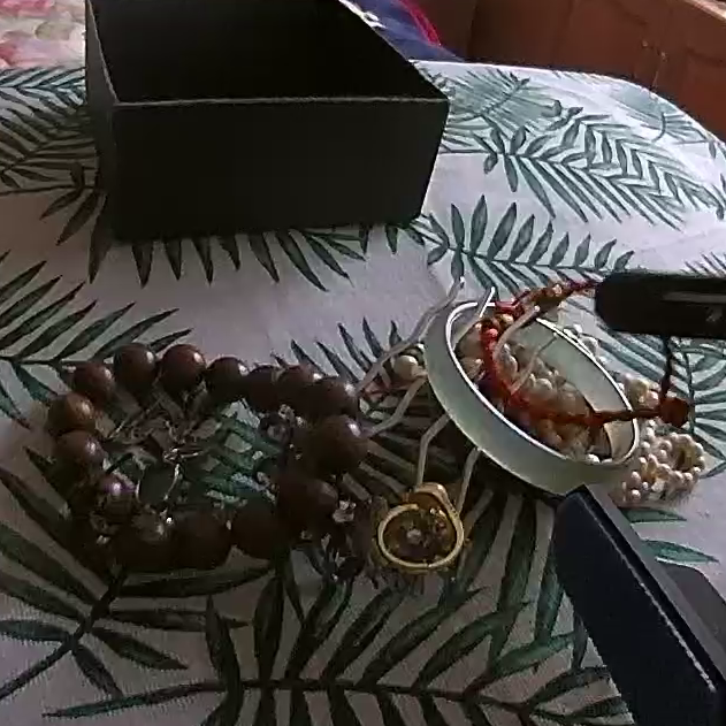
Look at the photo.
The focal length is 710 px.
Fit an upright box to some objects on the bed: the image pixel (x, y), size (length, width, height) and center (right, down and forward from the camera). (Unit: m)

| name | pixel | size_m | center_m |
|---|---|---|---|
| brown bead bracelet | [125, 428] | [0.075, 0.064, 0.033] | [-0.042, 0.018, 0.174] |

